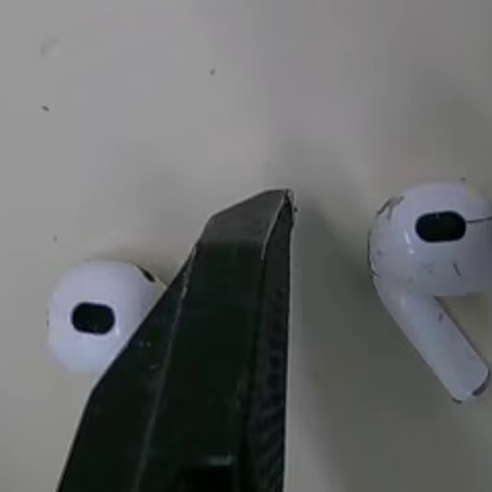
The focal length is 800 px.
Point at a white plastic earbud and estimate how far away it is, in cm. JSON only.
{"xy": [431, 246], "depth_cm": 9.7}
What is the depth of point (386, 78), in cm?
10.6
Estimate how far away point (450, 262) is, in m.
0.10
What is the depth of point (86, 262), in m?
0.11
